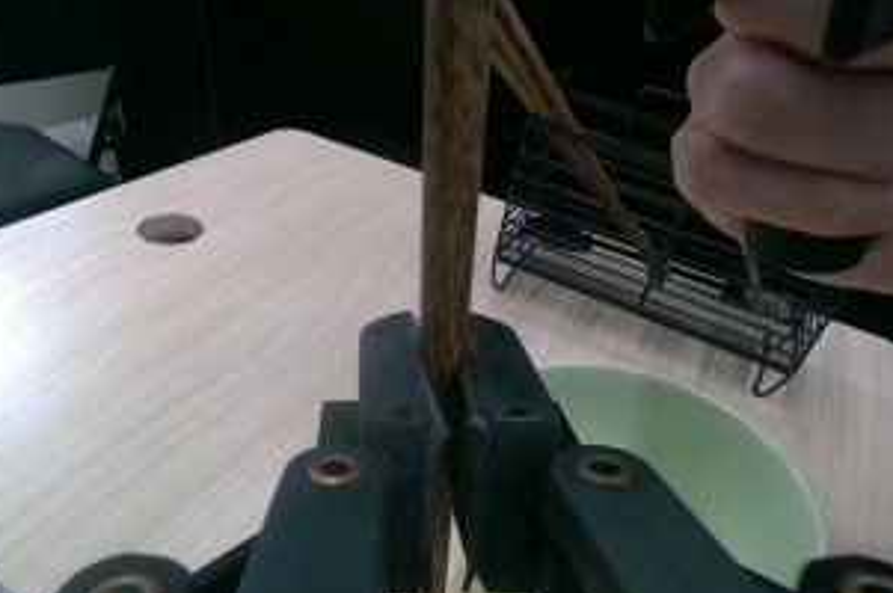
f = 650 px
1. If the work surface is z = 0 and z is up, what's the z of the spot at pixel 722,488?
It's 60 mm up.
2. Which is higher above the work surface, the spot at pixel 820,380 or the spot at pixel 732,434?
It's the spot at pixel 732,434.
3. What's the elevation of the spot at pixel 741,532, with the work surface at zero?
Its height is 56 mm.
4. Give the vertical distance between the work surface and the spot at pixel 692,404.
It's 82 mm up.
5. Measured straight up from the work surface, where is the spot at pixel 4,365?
Its height is 0 mm.
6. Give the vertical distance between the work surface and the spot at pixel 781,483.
Its height is 83 mm.
